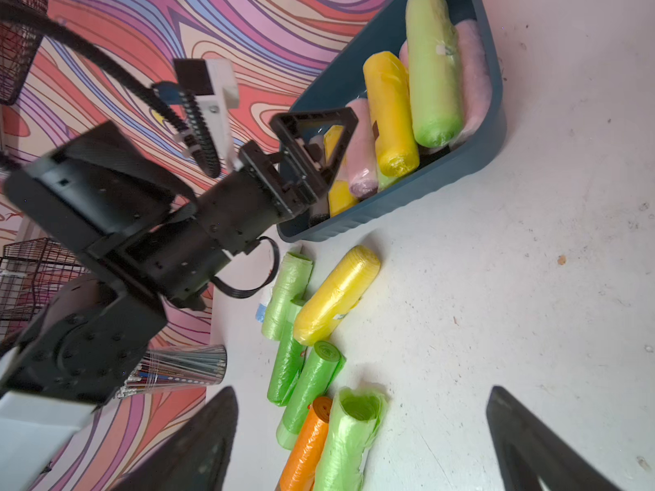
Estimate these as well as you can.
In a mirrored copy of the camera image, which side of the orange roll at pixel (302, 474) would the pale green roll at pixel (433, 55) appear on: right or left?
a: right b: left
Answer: b
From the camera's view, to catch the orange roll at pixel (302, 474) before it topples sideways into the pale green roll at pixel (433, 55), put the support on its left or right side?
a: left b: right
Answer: b
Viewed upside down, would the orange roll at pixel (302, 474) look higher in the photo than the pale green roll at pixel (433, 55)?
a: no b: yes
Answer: b
